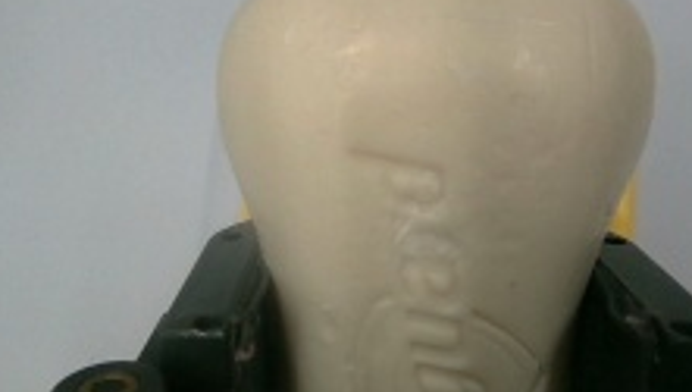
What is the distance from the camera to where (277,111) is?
0.220ft

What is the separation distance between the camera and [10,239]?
0.19 m

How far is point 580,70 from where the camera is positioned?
0.07 m

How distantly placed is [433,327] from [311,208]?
0.02 metres

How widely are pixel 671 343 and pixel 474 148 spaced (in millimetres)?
27

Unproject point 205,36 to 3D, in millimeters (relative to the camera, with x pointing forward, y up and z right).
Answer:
(203, 46, -41)

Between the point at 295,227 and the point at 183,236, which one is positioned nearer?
the point at 295,227

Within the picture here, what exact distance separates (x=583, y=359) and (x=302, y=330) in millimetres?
33

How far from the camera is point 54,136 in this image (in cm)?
19.4

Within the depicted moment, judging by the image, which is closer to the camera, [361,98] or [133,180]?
[361,98]

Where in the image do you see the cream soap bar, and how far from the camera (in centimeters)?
(436,258), 6.6 centimeters

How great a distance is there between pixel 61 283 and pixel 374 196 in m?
0.15

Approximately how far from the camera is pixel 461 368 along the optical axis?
0.07 meters

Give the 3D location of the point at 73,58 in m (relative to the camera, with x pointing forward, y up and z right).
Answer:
(0.199, 0.039, -0.079)

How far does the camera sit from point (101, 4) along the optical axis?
0.20m

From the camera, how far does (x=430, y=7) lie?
0.210 feet

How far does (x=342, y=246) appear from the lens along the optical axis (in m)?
0.07
